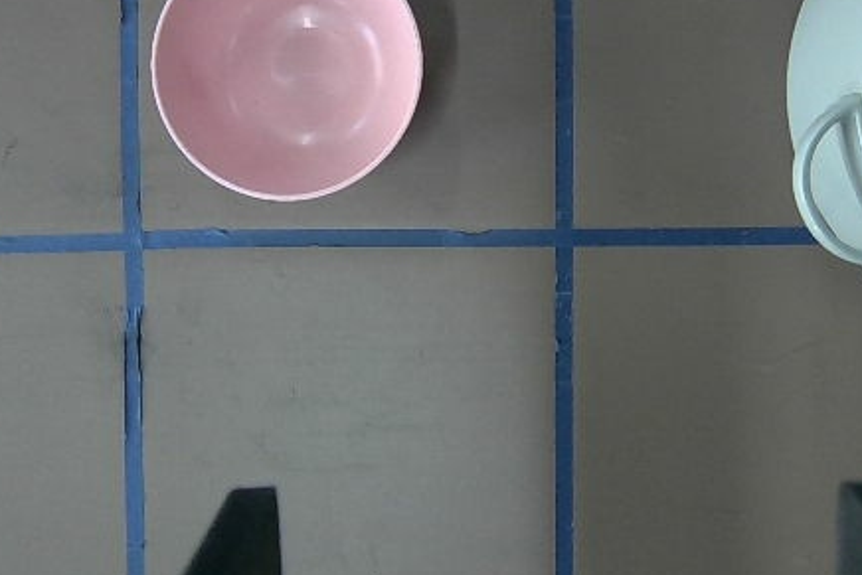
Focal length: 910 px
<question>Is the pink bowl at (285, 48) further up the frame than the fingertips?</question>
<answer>Yes.</answer>
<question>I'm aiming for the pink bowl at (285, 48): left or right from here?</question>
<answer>The answer is left.</answer>
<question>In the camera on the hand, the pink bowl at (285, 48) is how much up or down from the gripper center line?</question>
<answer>3.6 in up in the wrist view.</answer>
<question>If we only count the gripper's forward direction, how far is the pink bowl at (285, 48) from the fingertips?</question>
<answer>The pink bowl at (285, 48): 13.9 in.</answer>
